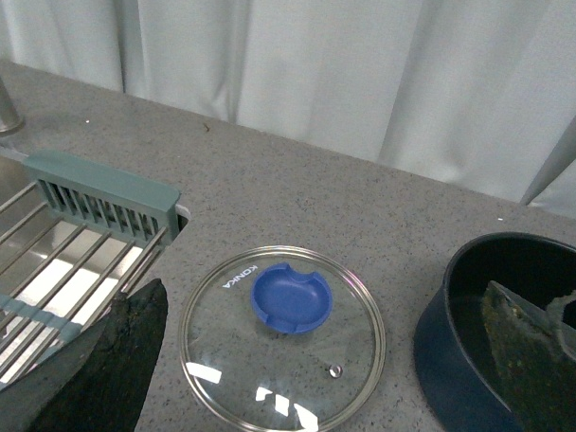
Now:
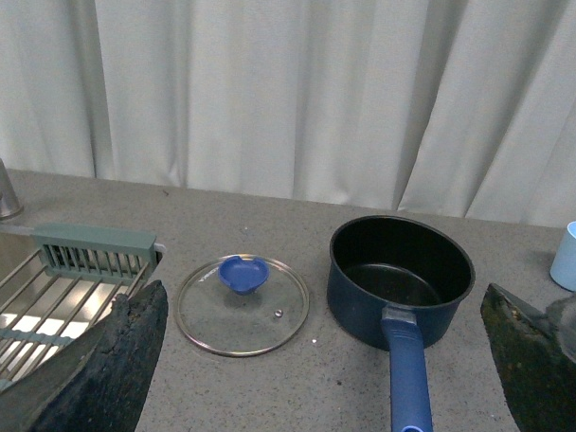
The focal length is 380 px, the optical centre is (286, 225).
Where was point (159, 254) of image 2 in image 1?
[182, 219]
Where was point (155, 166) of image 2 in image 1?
[198, 88]
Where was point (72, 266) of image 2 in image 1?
[75, 210]
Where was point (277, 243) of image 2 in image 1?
[346, 233]
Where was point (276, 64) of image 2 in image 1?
out of view
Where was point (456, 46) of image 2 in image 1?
out of view
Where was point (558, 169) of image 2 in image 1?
out of view
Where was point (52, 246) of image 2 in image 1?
[49, 183]
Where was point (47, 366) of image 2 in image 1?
on the gripper
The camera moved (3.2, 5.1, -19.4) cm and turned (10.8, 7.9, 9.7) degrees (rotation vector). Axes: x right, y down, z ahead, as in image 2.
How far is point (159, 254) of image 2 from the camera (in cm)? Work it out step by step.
Match in image 1: (182, 219)
Lens distortion: small
With the camera's turn undone = (182, 219) rotated by (-10.8, -7.9, -9.7) degrees = (127, 316)
Disparity in y = 316 − 254 = 62 px
Pixels from centre = 316 − 225 = 91 px
Depth = (focal length × move down − pixels from centre × move ahead) / disparity = (380 × 5.1 − 91 × (-19.4)) / 62 = (1938 − (-1765.4)) / 62 = 3703.4 / 62 = 59.7 cm
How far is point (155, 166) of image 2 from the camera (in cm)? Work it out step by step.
Match in image 1: (198, 88)
Lens distortion: small
With the camera's turn undone = (198, 88) rotated by (-10.8, -7.9, -9.7) degrees = (130, 181)
Disparity in x = 130 − 155 = -25 px
Pixels from centre = 130 − 286 = -156 px
Depth = (focal length × move right − pixels from centre × move ahead) / disparity = (380 × 3.2 − (-156) × (-19.4)) / (-25) = (1216 − 3026.4) / (-25) = -1810.4 / (-25) = 72.4 cm
